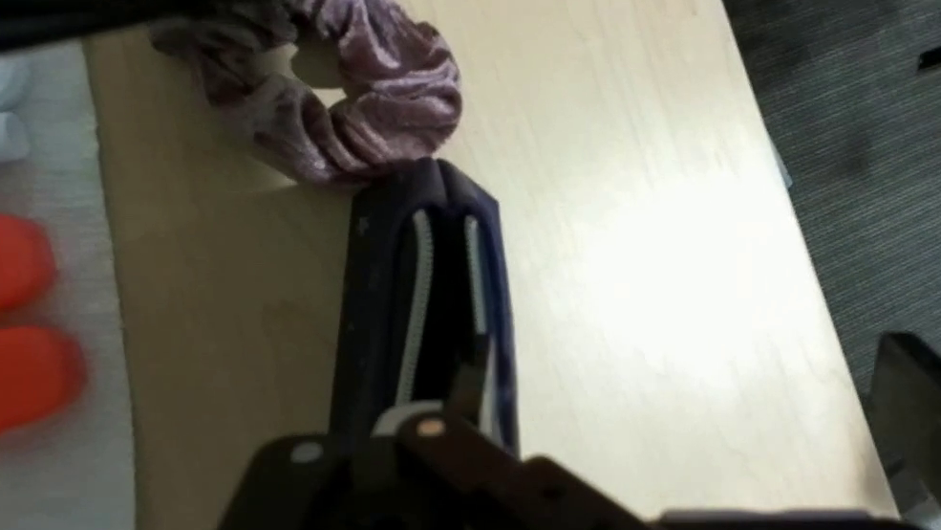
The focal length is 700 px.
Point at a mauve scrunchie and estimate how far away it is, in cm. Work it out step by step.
Location: (343, 143)
Edges: (222, 112), (452, 56)
Size in the image = √((452 − 222)² + (112 − 56)²) = 237 px
Real size ≈ 8.8 cm
Depth = focal length × real size ÷ size in the image = 700 × 8.8 ÷ 237 = 26.0 cm
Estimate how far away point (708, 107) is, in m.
0.326
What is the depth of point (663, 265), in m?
0.323
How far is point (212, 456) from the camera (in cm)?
27.8
